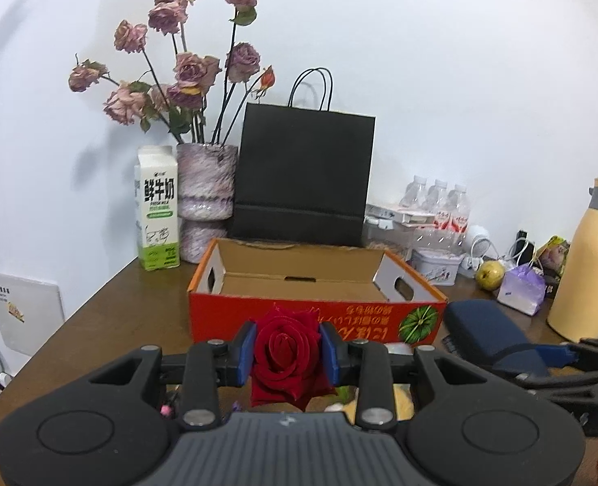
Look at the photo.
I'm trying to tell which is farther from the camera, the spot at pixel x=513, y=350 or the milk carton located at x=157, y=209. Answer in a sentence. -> I think the milk carton located at x=157, y=209.
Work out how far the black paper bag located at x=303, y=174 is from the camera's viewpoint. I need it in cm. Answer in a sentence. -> I'd estimate 56.4 cm.
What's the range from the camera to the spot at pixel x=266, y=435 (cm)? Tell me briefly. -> 5.2 cm or so.
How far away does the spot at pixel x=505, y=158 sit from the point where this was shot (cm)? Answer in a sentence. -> Its depth is about 69.0 cm.
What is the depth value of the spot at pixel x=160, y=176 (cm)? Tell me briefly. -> 49.6 cm from the camera.
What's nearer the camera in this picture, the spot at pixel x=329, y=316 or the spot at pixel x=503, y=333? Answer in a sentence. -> The closer one is the spot at pixel x=503, y=333.
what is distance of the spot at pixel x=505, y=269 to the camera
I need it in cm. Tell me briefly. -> Depth: 57.9 cm.
